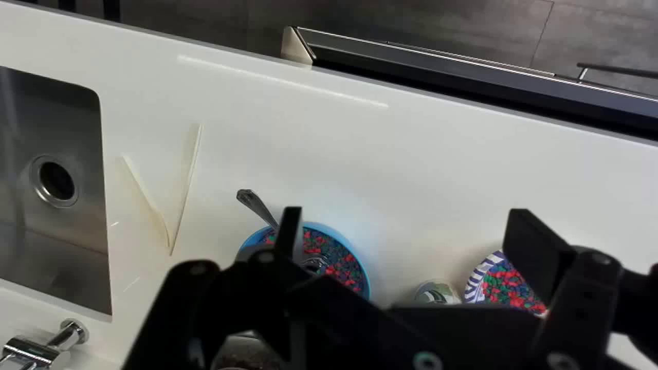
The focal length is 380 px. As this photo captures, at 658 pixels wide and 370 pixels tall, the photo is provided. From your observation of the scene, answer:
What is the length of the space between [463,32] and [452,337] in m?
1.33

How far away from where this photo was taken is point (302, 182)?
0.48 metres

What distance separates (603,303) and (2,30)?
2.290 ft

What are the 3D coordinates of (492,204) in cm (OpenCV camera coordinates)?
(18.8, 2.2, 44.2)

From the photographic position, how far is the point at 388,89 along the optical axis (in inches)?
16.61

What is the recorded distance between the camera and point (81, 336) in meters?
0.69

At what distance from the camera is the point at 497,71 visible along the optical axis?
1.445ft

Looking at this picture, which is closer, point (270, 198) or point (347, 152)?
point (347, 152)

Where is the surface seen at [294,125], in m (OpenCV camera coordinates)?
(-0.046, -0.074, 0.461)

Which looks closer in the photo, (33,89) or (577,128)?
(577,128)

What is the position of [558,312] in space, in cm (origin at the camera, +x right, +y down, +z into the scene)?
(5.1, 2.8, 8.5)

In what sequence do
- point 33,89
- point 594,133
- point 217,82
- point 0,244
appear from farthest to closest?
point 0,244, point 33,89, point 217,82, point 594,133

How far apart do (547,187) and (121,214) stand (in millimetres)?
579

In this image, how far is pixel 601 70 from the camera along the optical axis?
3.922 ft

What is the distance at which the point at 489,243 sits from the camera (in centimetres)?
46.0

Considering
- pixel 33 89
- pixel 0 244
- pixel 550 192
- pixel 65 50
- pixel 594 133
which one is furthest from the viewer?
pixel 0 244

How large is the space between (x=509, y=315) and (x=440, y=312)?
1.7 cm

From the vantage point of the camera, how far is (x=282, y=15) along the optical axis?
129.6cm

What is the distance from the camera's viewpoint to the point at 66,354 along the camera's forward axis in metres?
0.64

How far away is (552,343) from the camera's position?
74 mm

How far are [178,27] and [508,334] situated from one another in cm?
154.3

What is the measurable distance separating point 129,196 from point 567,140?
57.0 centimetres

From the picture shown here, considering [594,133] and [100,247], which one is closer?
[594,133]
